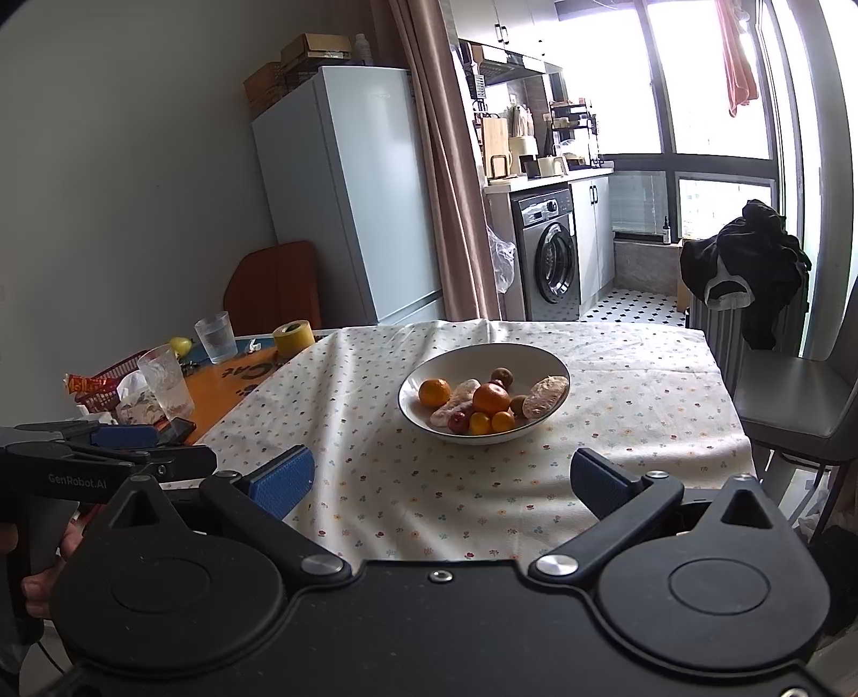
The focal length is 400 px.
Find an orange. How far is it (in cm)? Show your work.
Location: (436, 390)
Endpoints: (419, 393), (451, 393)
Apparent size = 451 − 419 = 32 px
Real size ≈ 4.0 cm
Depth = focal length × real size / apparent size = 400 × 4.0 / 32 = 50.0 cm
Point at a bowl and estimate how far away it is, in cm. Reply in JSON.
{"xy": [531, 364], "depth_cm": 52.2}
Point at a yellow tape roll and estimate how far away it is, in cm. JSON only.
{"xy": [293, 337], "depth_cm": 75.3}
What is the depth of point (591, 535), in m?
0.064
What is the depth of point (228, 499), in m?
0.075
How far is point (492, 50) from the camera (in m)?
1.609
